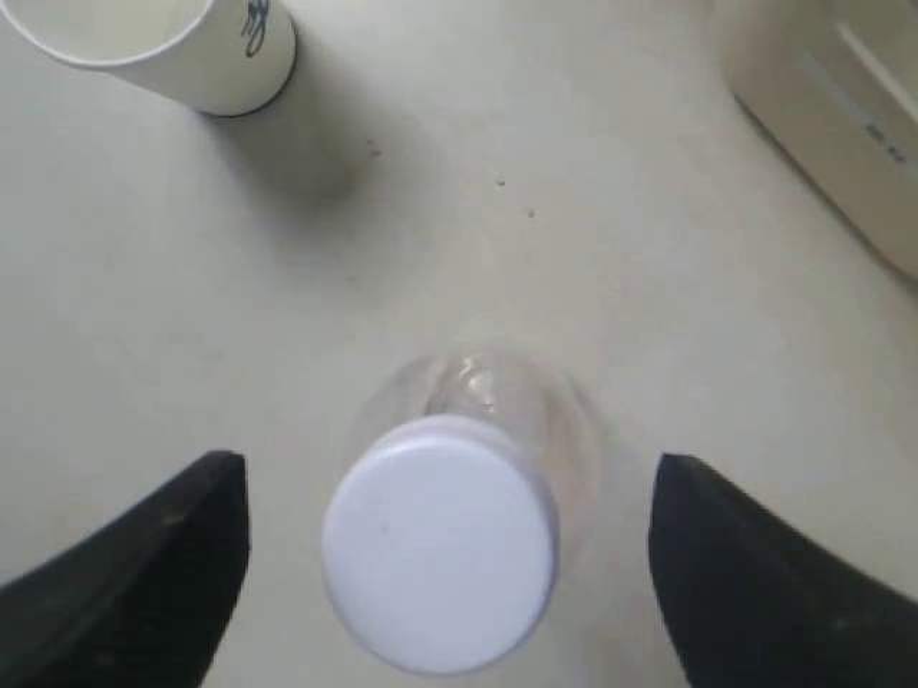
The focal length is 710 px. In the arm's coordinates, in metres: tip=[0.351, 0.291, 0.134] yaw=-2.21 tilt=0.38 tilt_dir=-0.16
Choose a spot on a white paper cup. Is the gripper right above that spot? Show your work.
White paper cup: pixel (218, 56)
Where the gripper would land: (454, 501)
Error right in the picture ≈ -0.092 m
Error up in the picture ≈ 0.107 m
Picture right, in the arm's axes = (cos(yaw), sin(yaw)) = (cos(-2.21), sin(-2.21)) = (-0.597, -0.803)
Picture up, in the arm's axes = (-sin(yaw), cos(yaw)) = (0.803, -0.597)
Move = error right × picture right + error up × picture up = -0.092 × (-0.597, -0.803) + 0.107 × (0.803, -0.597) = (0.141, 0.010) m
New position = tip + move = (0.351, 0.291) + (0.141, 0.010) = (0.492, 0.301) m
Distance to move = √(0.141² + 0.010²) = 0.141 m
Lined up (within 0.02 m)? 0.141 ≥ 0.02, so no
